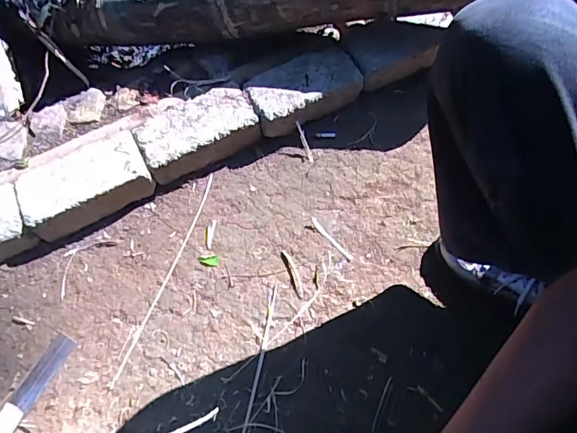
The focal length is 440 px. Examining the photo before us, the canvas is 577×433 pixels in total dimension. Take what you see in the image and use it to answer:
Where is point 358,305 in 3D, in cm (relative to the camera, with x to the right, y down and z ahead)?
(10.9, 13.9, 68.4)

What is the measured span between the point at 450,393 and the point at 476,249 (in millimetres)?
208

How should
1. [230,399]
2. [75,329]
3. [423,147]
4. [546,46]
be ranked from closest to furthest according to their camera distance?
[546,46] → [230,399] → [75,329] → [423,147]

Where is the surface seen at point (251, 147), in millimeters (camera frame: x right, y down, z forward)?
(-69, -127, 821)

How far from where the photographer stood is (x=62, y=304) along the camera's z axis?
28.75 inches

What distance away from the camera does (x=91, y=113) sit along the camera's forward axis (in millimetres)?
825

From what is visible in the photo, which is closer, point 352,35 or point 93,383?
point 93,383

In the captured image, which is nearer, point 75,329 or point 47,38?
point 75,329

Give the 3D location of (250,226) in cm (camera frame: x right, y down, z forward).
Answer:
(-6.6, 1.7, 76.5)

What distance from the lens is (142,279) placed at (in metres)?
0.74

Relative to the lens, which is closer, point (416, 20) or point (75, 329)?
point (75, 329)

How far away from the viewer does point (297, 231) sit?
29.51 inches

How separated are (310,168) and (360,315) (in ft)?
0.92

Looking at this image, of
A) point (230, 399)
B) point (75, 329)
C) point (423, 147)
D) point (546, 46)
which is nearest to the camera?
point (546, 46)

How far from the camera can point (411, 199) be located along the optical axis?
760 mm

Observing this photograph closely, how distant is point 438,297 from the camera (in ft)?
2.21

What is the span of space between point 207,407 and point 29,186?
0.47m

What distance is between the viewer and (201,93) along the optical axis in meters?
0.81

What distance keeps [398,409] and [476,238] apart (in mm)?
262

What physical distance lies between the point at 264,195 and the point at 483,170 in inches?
18.31

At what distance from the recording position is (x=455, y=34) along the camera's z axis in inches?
14.07

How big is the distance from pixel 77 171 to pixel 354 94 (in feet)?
1.68

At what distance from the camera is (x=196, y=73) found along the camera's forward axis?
0.83 m
